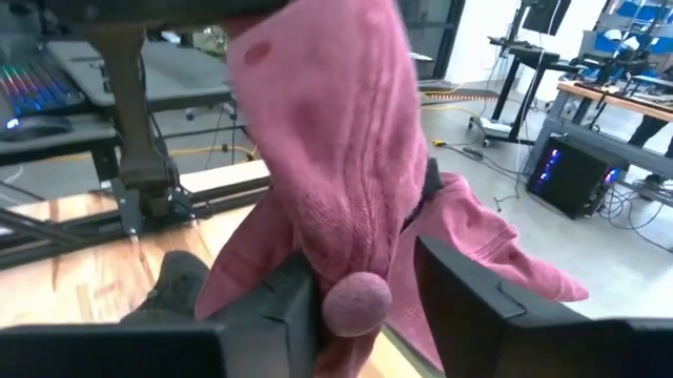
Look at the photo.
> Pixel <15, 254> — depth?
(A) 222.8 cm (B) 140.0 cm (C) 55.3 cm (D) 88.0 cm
(C) 55.3 cm
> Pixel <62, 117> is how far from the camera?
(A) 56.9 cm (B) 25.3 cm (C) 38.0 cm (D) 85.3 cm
(D) 85.3 cm
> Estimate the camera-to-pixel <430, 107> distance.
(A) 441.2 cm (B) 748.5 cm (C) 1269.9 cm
(A) 441.2 cm
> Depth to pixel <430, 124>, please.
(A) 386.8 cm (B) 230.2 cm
(A) 386.8 cm
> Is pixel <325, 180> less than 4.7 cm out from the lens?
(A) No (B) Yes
(A) No
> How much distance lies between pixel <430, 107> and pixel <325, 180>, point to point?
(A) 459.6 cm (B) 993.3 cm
(A) 459.6 cm
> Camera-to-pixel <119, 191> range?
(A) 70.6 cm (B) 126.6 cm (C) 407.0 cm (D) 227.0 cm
(A) 70.6 cm
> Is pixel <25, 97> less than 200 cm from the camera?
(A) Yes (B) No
(A) Yes
